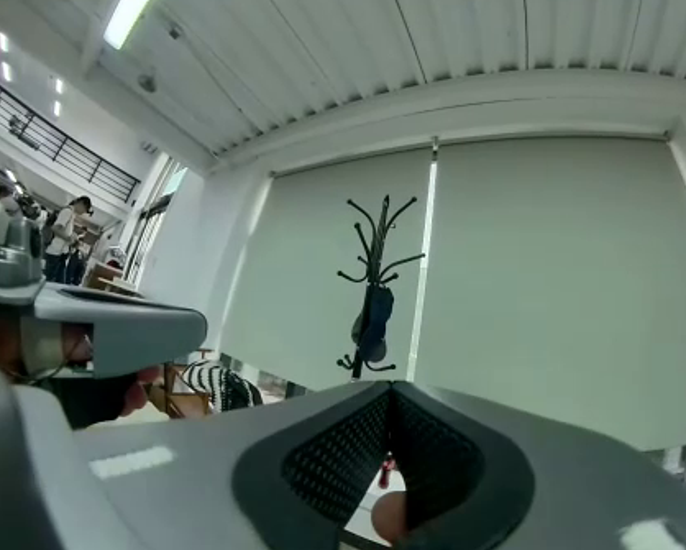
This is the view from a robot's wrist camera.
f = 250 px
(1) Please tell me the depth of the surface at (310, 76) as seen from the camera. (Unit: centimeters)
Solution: 161.2 centimeters
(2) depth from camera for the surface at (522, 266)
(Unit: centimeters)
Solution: 106.2 centimeters
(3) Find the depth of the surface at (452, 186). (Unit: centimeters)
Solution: 141.5 centimeters
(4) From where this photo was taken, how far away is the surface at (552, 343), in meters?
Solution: 0.891 meters
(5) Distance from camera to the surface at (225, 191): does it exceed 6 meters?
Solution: No
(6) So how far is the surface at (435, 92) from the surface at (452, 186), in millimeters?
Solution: 702 millimeters
